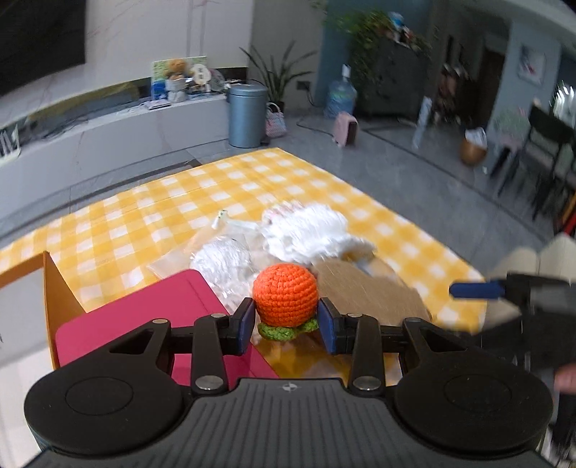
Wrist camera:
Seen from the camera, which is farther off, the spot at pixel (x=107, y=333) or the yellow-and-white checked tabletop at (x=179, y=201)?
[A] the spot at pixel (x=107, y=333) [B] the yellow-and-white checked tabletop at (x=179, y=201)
[B]
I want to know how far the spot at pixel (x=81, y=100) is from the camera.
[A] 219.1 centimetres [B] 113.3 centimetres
[B]
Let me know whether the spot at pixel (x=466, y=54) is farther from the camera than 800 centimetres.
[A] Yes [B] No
[B]
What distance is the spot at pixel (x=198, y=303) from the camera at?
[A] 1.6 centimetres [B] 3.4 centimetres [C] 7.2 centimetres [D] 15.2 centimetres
[D]
